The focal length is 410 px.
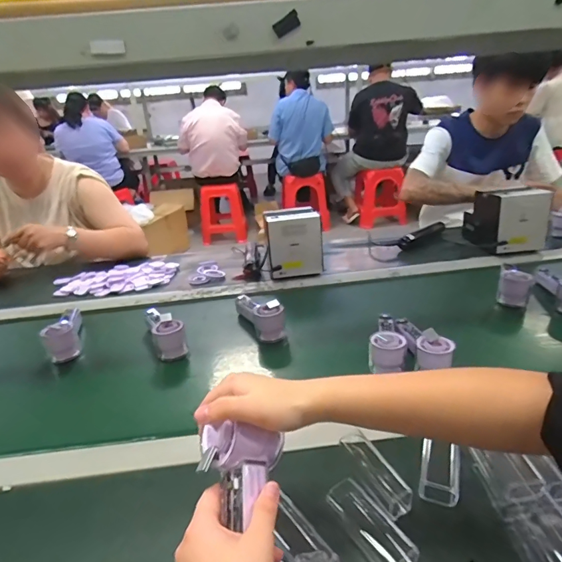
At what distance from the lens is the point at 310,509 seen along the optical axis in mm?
446

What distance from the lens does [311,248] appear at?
0.969m

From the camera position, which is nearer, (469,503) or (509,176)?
(469,503)

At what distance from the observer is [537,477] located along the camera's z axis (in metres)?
0.422

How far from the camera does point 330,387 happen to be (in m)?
0.375

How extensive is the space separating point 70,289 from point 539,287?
1.098 meters

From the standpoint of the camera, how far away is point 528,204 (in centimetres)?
99.3

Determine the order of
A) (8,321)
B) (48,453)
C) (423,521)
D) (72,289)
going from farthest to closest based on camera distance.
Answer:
(72,289) > (8,321) > (48,453) > (423,521)

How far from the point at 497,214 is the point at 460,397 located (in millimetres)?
807

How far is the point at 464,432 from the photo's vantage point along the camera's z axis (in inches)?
14.00

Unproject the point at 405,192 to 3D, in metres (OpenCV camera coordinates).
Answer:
(0.392, -0.279, 1.291)

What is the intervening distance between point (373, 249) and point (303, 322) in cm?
39.6

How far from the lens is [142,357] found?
2.485ft

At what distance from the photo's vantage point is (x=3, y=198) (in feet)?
3.942

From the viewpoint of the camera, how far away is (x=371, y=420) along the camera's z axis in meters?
0.371

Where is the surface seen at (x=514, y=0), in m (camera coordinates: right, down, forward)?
(0.219, -0.264, 0.385)

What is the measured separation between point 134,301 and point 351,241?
0.652 meters

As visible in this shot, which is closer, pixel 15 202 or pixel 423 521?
pixel 423 521

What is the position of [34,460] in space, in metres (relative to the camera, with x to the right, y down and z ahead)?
(-0.332, 0.241, 0.552)

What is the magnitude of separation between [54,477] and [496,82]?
1389mm

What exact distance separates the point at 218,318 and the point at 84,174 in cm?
68.8

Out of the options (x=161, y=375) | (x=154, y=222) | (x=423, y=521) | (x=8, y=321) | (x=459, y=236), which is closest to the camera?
(x=423, y=521)

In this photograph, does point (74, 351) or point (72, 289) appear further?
point (72, 289)
